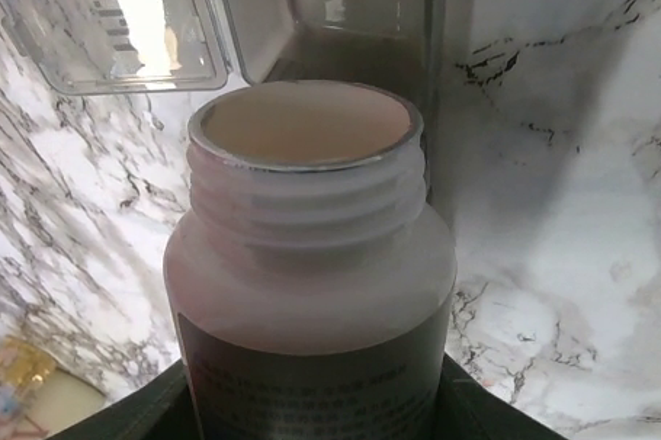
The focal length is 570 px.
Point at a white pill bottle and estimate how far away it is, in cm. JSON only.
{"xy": [311, 259], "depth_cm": 8.1}
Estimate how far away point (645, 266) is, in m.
0.148
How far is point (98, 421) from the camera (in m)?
0.089
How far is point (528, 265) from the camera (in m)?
0.164
